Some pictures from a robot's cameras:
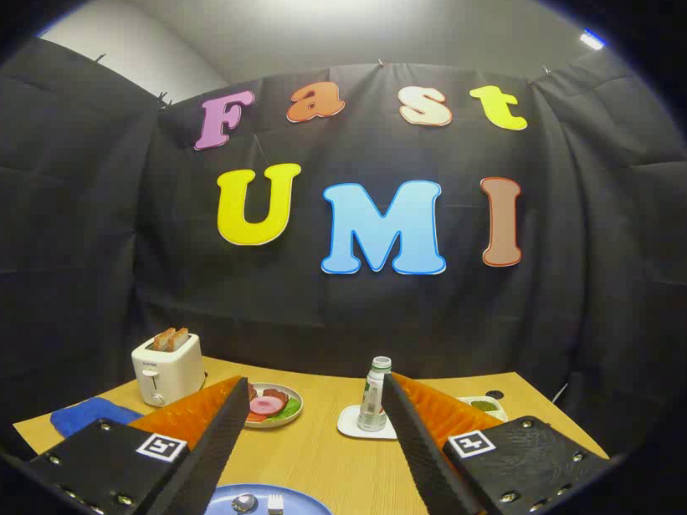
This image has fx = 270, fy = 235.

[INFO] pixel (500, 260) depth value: 0.72 m
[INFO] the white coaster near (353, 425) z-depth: 0.50 m
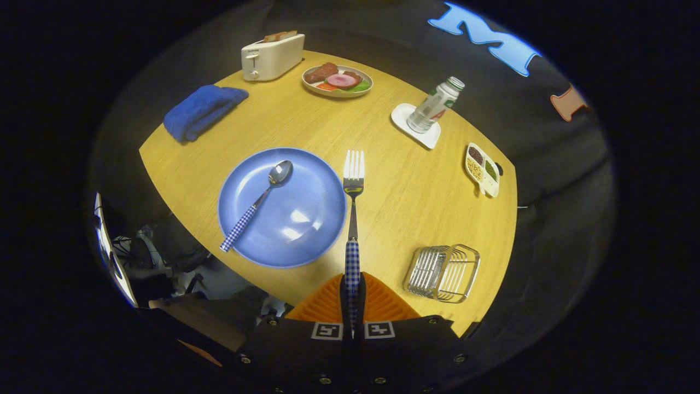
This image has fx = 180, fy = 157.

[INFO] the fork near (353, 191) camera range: 0.19 m
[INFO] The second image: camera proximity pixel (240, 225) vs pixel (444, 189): pixel (240, 225)
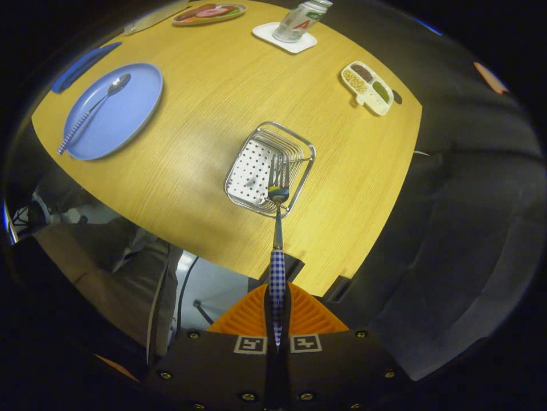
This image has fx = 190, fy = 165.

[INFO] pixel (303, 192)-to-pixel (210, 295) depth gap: 0.70 m
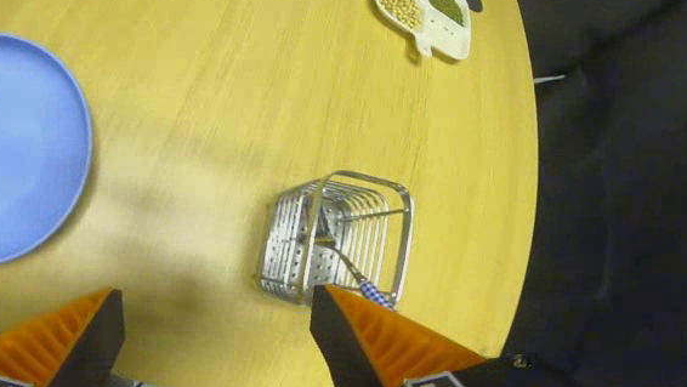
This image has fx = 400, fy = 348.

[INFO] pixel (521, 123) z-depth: 0.54 m
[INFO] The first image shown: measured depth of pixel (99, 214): 0.70 m
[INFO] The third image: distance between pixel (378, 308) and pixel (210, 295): 0.97 m
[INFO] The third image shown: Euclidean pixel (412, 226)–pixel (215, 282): 1.11 m
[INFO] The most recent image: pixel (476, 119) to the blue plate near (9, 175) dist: 0.52 m
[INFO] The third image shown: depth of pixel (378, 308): 0.54 m
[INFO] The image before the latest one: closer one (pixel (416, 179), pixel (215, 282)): pixel (416, 179)
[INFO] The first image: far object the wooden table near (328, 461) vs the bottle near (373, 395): the bottle
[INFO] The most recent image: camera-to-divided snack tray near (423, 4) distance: 0.47 m
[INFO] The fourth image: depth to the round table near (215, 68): 0.34 m
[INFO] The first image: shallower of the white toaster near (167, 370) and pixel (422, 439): pixel (422, 439)
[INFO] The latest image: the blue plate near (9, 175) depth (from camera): 0.23 m
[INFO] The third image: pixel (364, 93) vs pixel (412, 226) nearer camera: pixel (364, 93)
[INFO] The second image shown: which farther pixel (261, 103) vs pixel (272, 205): pixel (261, 103)
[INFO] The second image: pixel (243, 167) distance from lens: 0.25 m
